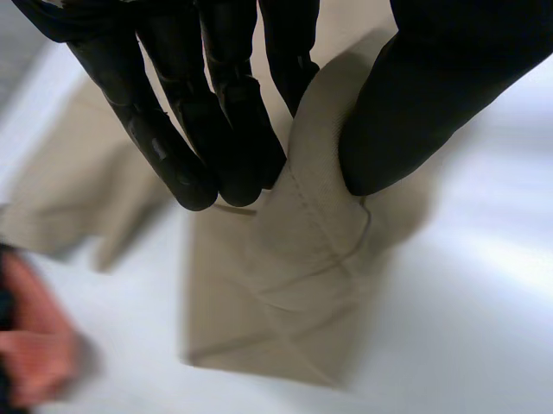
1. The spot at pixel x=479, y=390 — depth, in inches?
7
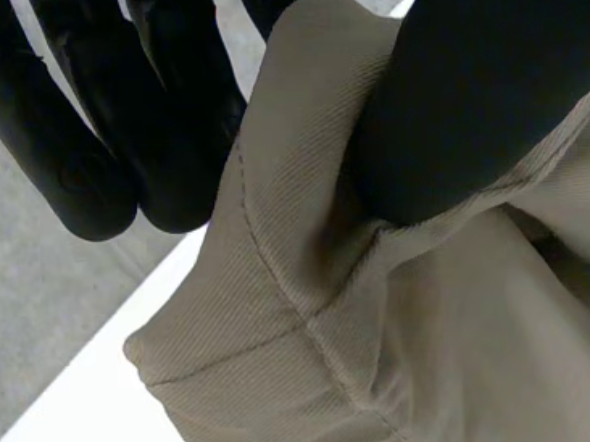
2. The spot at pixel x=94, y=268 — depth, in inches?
29
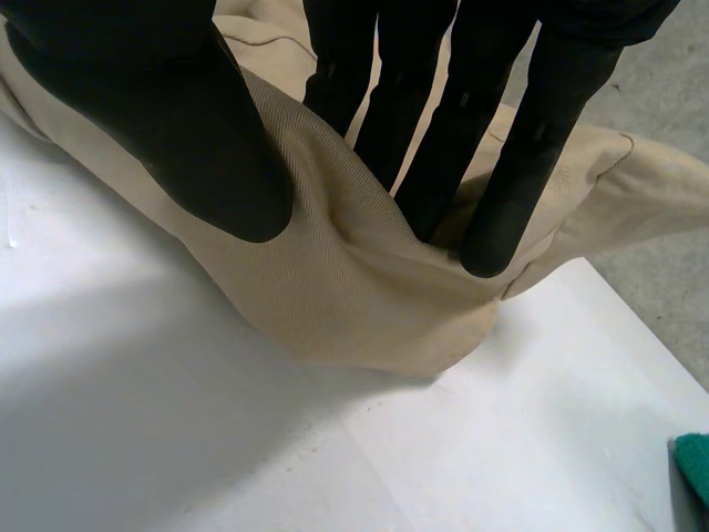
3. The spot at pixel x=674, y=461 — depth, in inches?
13
